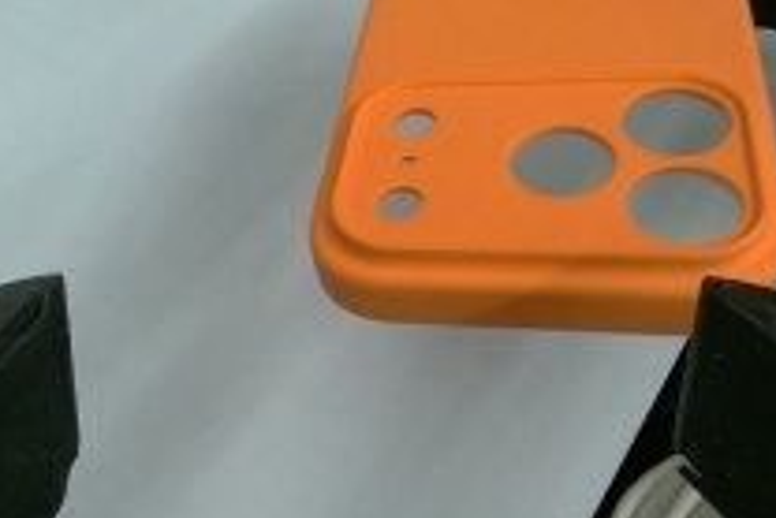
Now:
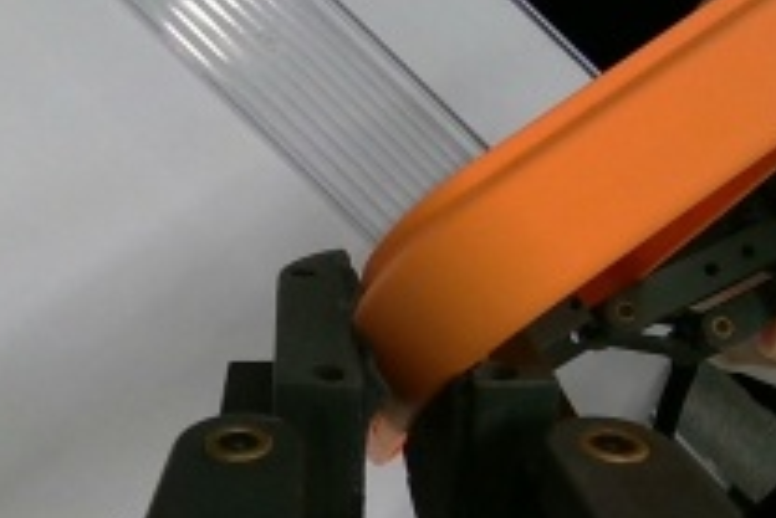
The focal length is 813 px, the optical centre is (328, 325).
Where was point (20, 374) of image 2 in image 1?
[149, 139]
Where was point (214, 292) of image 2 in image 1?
[323, 48]
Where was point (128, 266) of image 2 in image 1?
[236, 29]
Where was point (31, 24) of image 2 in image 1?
out of view
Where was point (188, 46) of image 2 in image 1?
out of view
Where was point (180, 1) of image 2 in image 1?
out of view
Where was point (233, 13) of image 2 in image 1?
out of view
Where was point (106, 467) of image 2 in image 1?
[241, 219]
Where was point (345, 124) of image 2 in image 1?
out of view
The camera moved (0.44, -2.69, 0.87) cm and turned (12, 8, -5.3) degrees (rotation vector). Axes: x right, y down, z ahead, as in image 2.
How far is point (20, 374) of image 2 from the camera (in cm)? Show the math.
In image 1: (149, 139)
Lens distortion: small
Corrected for the turn = (149, 139) rotated by (-12, -8, 5.3) degrees = (43, 287)
Disparity in y = 287 - 374 = -87 px
Pixels from centre = 287 - 325 = -38 px
Depth = (focal length · move down - pixels from centre · move ahead) / disparity = (813 · (-2.69) - (-38) · 0.87) / (-87) = (-2186.97 - (-33.06)) / (-87) = -2153.91 / (-87) = 24.8 cm
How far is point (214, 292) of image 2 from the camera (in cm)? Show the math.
In image 1: (323, 48)
Lens distortion: small
Corrected for the turn = (323, 48) rotated by (-12, -8, 5.3) degrees = (228, 222)
Disparity in y = 222 - 292 = -70 px
Pixels from centre = 222 - 325 = -103 px
Depth = (focal length · move down - pixels from centre · move ahead) / disparity = (813 · (-2.69) - (-103) · 0.87) / (-70) = (-2186.97 - (-89.61)) / (-70) = -2097.36 / (-70) = 30.0 cm
